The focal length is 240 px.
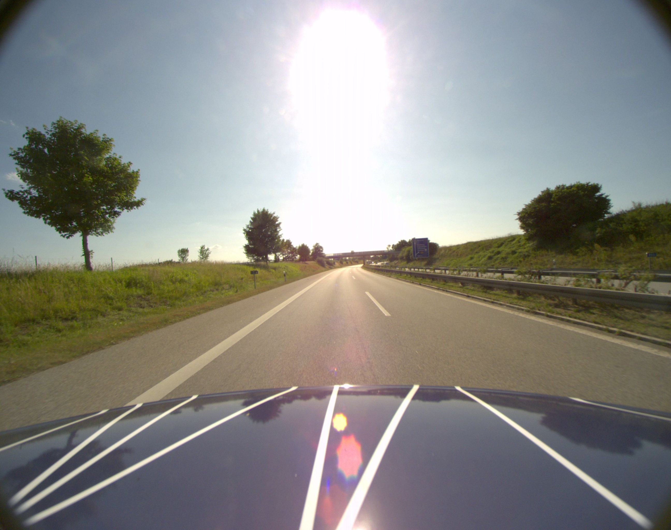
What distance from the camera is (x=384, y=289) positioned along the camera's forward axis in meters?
14.9

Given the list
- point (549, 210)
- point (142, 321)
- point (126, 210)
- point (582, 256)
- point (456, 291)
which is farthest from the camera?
point (549, 210)

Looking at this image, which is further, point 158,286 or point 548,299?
point 158,286

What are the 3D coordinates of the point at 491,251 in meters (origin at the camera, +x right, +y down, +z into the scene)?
(25.72, -2.66, 39.16)

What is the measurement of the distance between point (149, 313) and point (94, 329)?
242cm

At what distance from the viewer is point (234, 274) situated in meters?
21.2

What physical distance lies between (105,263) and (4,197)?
6.12 metres

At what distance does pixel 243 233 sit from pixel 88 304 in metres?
31.0

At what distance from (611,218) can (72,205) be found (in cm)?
4130

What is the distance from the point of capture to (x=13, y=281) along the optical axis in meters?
8.28

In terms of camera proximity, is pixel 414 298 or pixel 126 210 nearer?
pixel 414 298

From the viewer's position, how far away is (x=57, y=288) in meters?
8.73

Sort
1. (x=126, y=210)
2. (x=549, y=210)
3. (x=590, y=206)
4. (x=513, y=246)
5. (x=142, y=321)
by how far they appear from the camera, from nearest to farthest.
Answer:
(x=142, y=321)
(x=126, y=210)
(x=590, y=206)
(x=549, y=210)
(x=513, y=246)

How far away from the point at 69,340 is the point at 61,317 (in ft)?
6.88

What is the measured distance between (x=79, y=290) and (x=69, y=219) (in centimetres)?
469

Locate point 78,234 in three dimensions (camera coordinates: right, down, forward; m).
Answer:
(-14.44, -1.86, 13.18)

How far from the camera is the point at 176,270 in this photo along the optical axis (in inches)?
666

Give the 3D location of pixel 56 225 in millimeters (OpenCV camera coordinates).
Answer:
(-13080, -1969, 10982)

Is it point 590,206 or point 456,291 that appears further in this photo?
point 590,206

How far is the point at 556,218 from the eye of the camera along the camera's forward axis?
90.4 feet

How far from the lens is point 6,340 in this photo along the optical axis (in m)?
5.98

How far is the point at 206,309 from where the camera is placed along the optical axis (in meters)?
9.01

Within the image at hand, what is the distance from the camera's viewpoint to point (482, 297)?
386 inches
